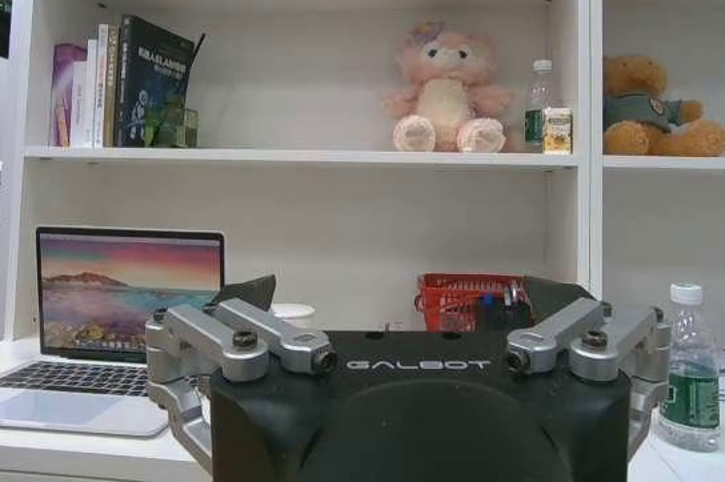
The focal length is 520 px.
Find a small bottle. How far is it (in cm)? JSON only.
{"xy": [684, 377], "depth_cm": 58.1}
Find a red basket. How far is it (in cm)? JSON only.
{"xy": [468, 300], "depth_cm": 88.2}
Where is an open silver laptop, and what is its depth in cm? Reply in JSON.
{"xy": [108, 337], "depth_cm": 78.4}
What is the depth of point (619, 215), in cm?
104.9
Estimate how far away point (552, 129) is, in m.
0.868
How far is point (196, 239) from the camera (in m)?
0.757
